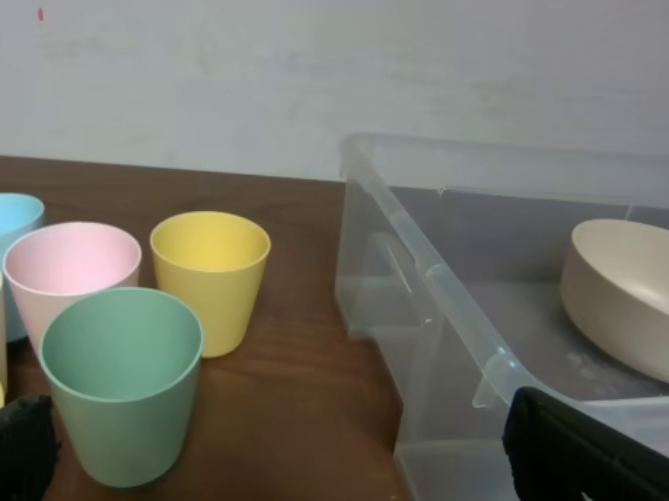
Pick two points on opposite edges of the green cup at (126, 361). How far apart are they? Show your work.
True span ≈ 10.0 cm
Edges: (101, 291), (166, 469)
Span in pixels = √((166 − 101)² + (469 − 291)²) = 189 px
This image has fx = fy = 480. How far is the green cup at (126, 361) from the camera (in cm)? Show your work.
Depth = focal length × true span ÷ span in pixels = 480 × 10.0 ÷ 189 = 25.4 cm
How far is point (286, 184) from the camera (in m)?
0.617
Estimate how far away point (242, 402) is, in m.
0.307
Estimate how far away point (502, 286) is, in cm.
43.8
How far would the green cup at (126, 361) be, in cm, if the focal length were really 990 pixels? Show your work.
Depth = focal length × true span ÷ span in pixels = 990 × 10.0 ÷ 189 = 52.4 cm
